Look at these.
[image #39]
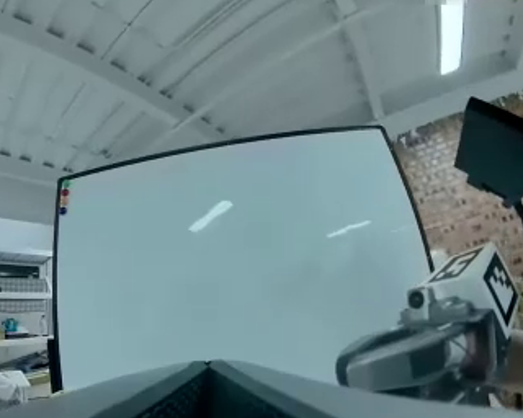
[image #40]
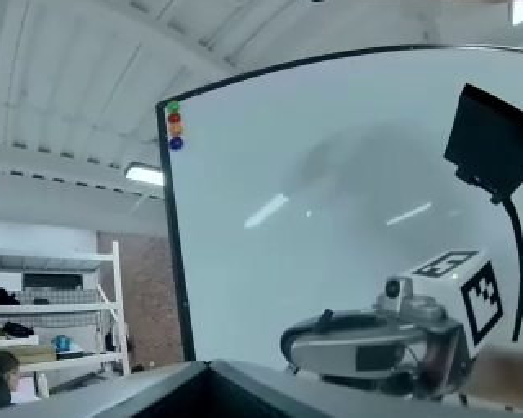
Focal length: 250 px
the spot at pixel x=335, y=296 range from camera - 0.34 m
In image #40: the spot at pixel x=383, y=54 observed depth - 0.49 m
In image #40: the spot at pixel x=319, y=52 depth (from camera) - 1.73 m
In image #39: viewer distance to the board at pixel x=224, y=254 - 0.63 m
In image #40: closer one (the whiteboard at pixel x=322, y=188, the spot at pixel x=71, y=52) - The whiteboard at pixel x=322, y=188
